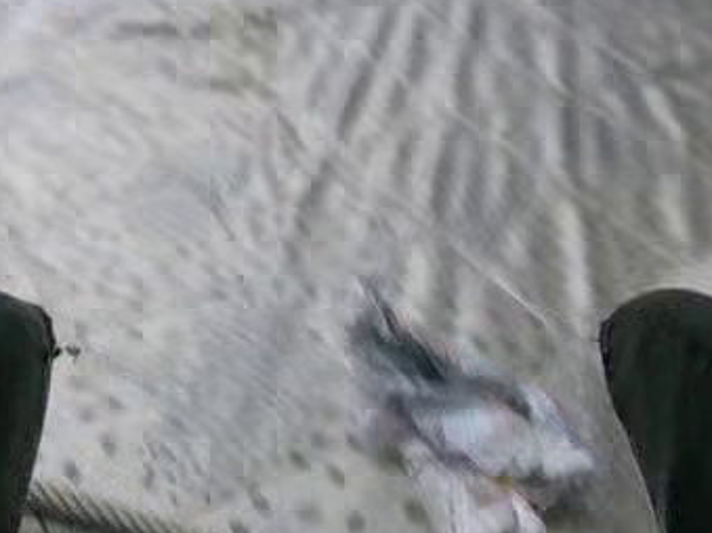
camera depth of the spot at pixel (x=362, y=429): 320 mm
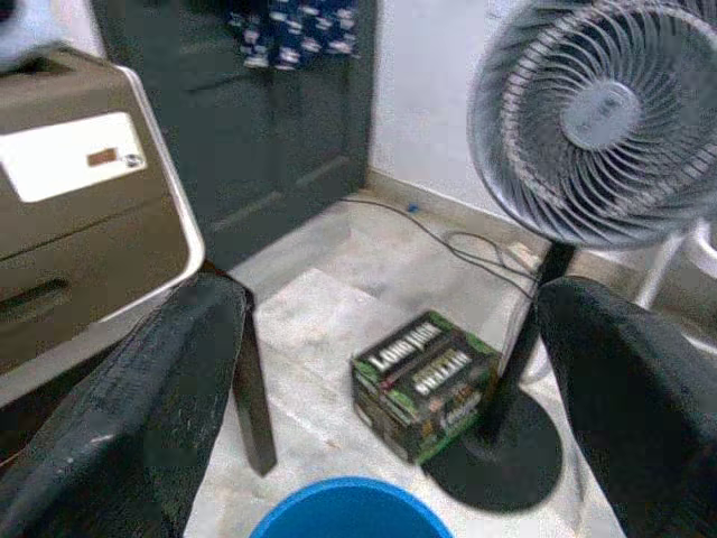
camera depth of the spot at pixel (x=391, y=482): 827 mm
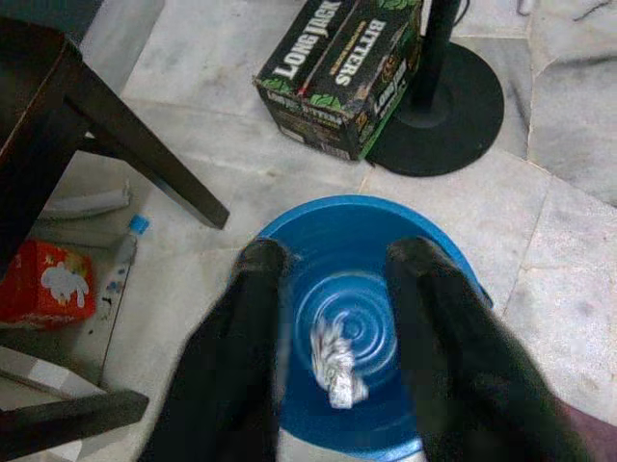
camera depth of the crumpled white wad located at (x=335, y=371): 579 mm
